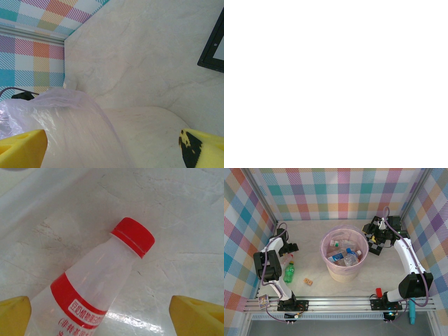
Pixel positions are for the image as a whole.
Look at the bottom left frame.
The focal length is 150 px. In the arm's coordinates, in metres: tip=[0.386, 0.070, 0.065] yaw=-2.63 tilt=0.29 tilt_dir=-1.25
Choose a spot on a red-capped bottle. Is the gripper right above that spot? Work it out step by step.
Red-capped bottle: pixel (93, 285)
Going straight down, the gripper lands at: (99, 299)
Error right in the image: about -0.004 m
Error up in the image: about 0.009 m
Image right, in the arm's axes = (cos(yaw), sin(yaw)) = (cos(-2.63), sin(-2.63)) = (-0.872, -0.490)
Image up, in the arm's axes = (-sin(yaw), cos(yaw)) = (0.490, -0.872)
Move = error right * image right + error up * image up = -0.004 * (-0.872, -0.490) + 0.009 * (0.490, -0.872) = (0.008, -0.006) m
New position = tip + move = (0.386, 0.070) + (0.008, -0.006) = (0.394, 0.064) m
Distance to move = sqrt(0.008^2 + (-0.006)^2) = 0.010 m
Lined up (within 0.02 m)? 0.010 < 0.02, so yes
